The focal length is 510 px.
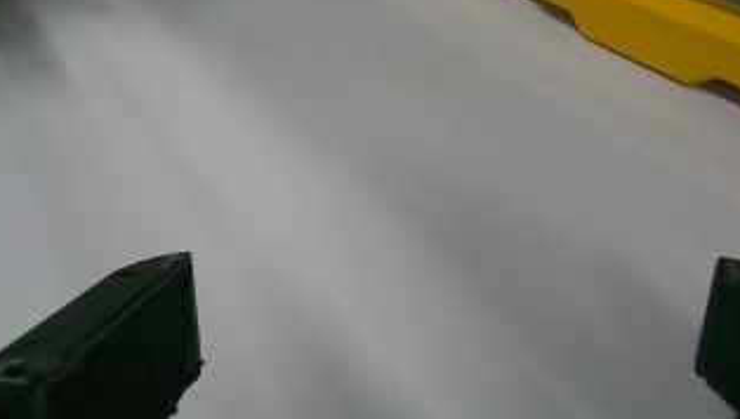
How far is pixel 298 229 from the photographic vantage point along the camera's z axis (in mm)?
173

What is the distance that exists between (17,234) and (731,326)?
0.717 feet

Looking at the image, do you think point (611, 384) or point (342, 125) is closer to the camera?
point (611, 384)

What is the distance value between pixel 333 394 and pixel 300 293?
0.034 meters

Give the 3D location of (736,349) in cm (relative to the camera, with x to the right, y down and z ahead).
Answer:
(5.9, 2.2, 7.8)

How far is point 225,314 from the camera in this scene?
0.157 m

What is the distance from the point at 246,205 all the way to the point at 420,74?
9.1 cm

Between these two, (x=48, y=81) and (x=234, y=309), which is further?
(x=48, y=81)

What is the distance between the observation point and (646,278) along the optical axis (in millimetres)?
142

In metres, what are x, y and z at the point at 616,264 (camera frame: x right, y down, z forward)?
(0.072, 0.016, 0.146)

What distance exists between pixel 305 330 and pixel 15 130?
6.93 inches

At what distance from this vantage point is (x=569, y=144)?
7.03 inches

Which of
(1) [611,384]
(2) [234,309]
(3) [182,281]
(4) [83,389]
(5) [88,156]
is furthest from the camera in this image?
(5) [88,156]

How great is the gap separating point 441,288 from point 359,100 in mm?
95

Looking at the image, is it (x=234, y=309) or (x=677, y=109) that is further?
(x=677, y=109)

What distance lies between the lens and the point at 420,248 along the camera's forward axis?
0.161m

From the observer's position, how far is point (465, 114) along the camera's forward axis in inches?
7.72

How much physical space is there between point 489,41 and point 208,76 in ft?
0.415

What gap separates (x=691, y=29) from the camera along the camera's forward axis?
17.5 cm

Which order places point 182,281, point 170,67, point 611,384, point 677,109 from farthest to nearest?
point 170,67, point 677,109, point 611,384, point 182,281

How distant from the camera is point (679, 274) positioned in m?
0.141

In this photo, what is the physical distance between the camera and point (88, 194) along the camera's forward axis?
7.89 inches

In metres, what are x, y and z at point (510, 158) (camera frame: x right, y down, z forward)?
(0.049, -0.018, 0.178)
